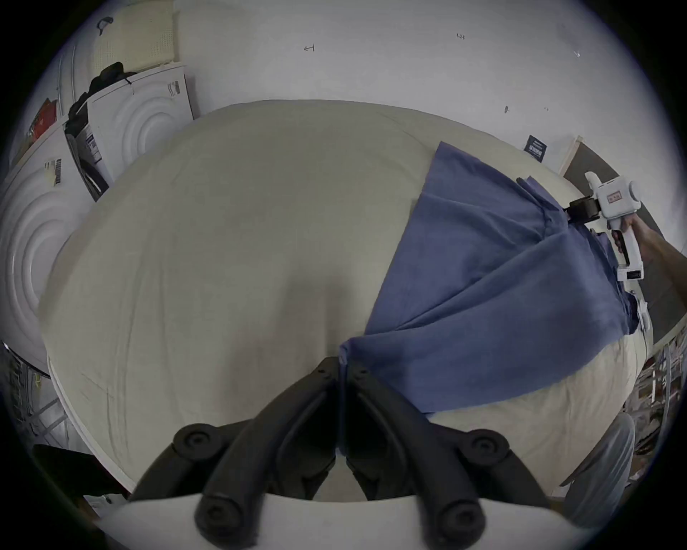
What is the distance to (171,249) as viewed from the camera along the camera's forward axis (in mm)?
152

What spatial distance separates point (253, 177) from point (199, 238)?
109mm

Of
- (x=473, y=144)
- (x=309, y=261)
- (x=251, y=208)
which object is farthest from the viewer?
(x=473, y=144)

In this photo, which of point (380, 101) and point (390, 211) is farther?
point (380, 101)

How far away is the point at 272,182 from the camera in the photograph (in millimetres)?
213

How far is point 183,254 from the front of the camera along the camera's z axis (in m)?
0.150

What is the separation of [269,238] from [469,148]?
0.530 meters

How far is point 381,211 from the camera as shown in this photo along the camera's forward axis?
190 millimetres

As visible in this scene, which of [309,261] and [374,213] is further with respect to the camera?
[374,213]

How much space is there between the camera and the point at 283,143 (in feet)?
0.945

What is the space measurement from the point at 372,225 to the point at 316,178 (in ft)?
0.323

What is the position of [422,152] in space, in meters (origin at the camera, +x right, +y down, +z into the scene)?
(0.141, -0.221, 0.302)

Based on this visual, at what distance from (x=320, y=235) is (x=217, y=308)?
0.329 feet

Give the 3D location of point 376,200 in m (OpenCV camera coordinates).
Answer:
(0.033, -0.078, 0.200)

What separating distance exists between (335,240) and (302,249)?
2.8 centimetres

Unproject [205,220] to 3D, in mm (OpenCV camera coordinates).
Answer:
(-144, -58, 175)

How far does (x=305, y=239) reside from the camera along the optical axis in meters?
0.164

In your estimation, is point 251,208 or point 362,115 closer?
point 251,208

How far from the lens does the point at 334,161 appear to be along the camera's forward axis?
9.69 inches

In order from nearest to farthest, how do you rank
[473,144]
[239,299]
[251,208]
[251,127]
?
[239,299] → [251,208] → [251,127] → [473,144]

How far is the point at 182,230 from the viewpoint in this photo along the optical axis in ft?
0.545

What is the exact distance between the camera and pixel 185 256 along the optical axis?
14.8 centimetres

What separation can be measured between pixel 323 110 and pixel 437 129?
349 mm
